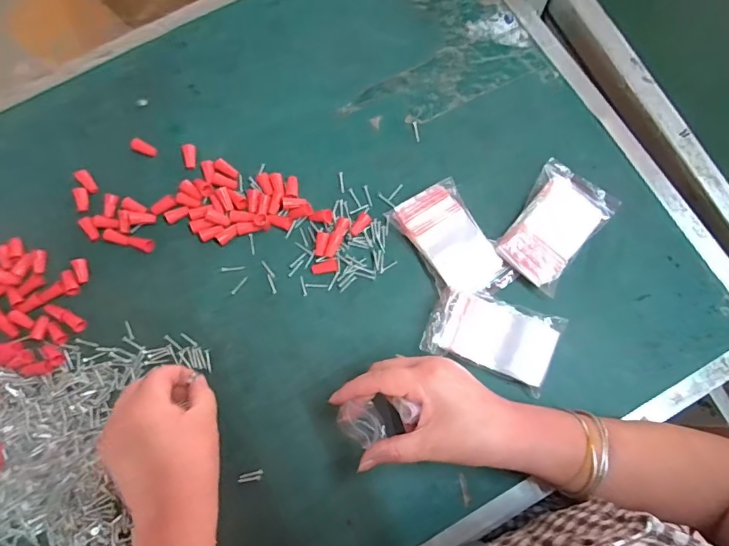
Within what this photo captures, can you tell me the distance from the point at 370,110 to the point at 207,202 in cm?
18.4

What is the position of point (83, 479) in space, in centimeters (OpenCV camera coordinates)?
(-23.5, 17.5, 40.4)

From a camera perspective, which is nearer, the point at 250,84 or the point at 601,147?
the point at 601,147

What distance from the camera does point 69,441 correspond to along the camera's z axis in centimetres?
41.2

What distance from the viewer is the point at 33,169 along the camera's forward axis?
50.2 cm

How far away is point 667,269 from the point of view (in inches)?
16.30

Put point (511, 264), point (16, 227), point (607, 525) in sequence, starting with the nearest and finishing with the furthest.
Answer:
1. point (607, 525)
2. point (511, 264)
3. point (16, 227)

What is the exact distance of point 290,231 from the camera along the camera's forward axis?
1.487 ft

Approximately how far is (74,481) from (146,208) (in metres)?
0.25

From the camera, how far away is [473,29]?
507 millimetres

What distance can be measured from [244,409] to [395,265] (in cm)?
18.5

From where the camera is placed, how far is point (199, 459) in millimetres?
333

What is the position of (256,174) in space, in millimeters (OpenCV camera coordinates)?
(-103, -94, 471)

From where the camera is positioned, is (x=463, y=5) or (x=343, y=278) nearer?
(x=343, y=278)

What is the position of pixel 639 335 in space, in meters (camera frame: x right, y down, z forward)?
(0.246, 0.056, 0.402)

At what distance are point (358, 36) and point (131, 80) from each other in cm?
24.3

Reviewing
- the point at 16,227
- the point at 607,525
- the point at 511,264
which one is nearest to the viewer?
the point at 607,525

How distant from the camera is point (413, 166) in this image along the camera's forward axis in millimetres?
465

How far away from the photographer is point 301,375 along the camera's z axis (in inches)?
16.62

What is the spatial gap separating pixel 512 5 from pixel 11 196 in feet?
1.79

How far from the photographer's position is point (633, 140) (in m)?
0.45

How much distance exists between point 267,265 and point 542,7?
41.7 cm
